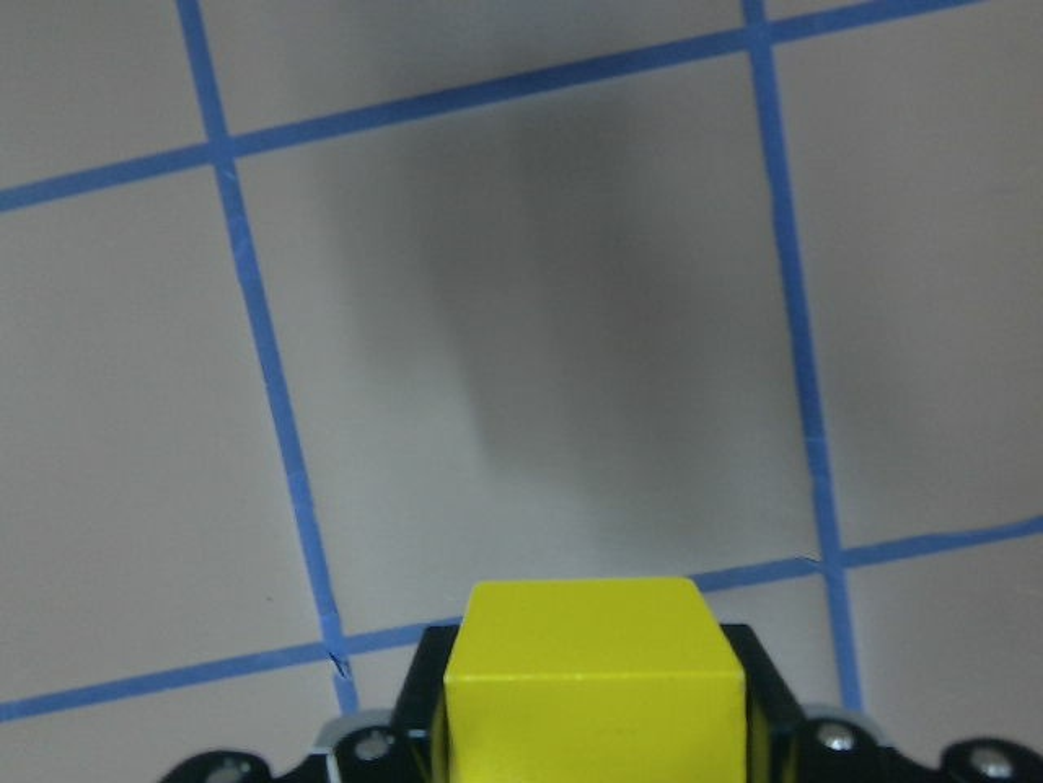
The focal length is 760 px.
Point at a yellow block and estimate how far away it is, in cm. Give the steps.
Position in the image: (603, 681)
Edge pixels: (445, 681), (743, 681)
Size in pixels = 743 - 445 = 298 px
True size ~ 5.2 cm
Depth = focal length * true size / size in pixels = 760 * 5.2 / 298 = 13.3 cm
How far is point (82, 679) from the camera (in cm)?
36.3
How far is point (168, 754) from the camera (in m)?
0.368
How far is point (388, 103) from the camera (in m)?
0.328
